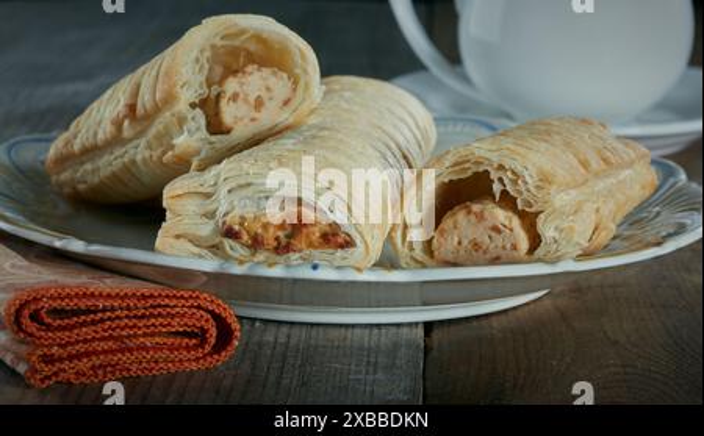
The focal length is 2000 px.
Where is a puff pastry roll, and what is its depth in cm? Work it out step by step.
Pixel: (313, 224)
Opposite edges: (163, 252), (432, 121)
Span in pixels = √((432 − 163)² + (252 − 121)²) = 299 px
Real span ≈ 10.5 cm
Distance = focal length × real span / span in pixels = 2000 × 10.5 / 299 = 70.2 cm
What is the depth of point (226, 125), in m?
0.714
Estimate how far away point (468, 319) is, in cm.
72.6
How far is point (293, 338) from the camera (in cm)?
69.7
